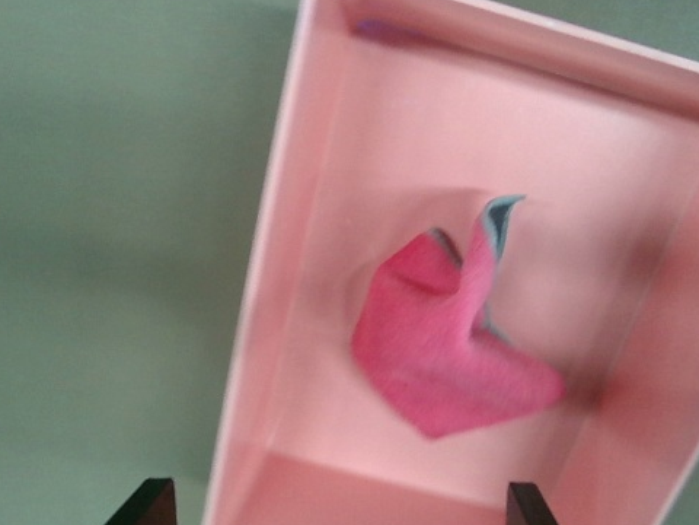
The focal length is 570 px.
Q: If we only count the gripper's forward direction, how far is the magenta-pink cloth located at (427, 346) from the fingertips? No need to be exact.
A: 14 cm
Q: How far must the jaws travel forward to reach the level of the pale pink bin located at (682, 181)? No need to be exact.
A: 18 cm
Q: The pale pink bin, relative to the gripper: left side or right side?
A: right
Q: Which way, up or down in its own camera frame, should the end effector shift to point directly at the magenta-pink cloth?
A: up
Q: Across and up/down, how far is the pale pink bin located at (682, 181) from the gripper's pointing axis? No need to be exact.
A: right by 19 cm, up by 10 cm
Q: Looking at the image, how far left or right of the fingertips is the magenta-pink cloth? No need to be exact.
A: right by 4 cm
